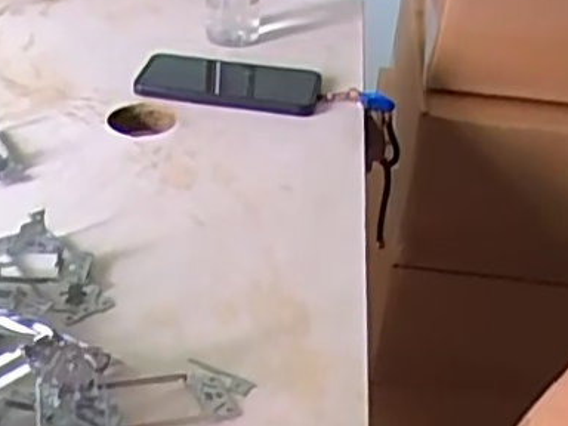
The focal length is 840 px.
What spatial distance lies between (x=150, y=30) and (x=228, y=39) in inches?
3.49

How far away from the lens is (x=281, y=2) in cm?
92.2

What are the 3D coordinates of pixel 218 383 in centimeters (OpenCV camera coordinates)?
(-3.7, 9.6, 46.9)

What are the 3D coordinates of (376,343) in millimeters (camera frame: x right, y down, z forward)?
(127, 182, 1172)

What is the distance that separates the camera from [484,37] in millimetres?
974

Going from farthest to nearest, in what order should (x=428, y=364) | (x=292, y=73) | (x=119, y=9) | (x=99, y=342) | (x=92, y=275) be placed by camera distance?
(x=428, y=364) → (x=119, y=9) → (x=292, y=73) → (x=92, y=275) → (x=99, y=342)

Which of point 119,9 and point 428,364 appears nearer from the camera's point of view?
point 119,9

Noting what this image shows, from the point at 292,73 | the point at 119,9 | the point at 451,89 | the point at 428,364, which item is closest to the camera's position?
the point at 292,73

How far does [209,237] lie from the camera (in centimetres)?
58.9

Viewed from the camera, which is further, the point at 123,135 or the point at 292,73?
the point at 292,73

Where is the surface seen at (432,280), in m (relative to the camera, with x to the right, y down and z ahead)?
(0.186, 0.085, 1.078)

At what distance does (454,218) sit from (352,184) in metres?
0.37

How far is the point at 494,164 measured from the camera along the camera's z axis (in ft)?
3.13

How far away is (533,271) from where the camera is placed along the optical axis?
1.06 m

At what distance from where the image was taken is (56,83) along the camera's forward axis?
0.77 meters

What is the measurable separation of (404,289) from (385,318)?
0.216ft

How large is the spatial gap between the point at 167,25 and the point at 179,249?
1.258 feet

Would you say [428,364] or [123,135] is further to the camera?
[428,364]

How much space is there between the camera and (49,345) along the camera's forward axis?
0.41m

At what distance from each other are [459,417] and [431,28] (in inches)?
23.77

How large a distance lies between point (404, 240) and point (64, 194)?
526 mm

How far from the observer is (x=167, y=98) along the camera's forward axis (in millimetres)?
740

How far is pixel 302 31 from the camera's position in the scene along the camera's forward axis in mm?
912
